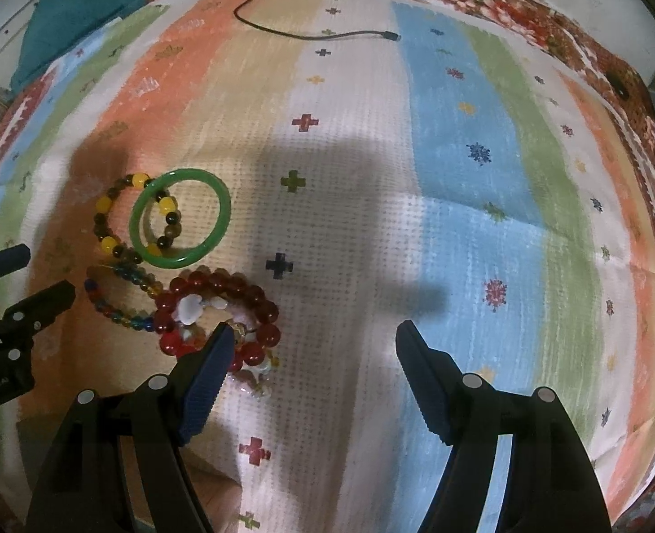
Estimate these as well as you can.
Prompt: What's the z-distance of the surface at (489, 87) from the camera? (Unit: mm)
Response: 223 mm

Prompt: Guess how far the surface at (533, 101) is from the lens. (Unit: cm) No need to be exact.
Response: 23 cm

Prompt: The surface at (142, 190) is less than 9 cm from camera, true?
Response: No

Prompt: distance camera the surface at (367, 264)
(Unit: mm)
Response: 161 mm

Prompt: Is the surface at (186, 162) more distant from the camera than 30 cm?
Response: No

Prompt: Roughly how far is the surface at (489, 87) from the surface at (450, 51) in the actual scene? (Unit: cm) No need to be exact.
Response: 7 cm

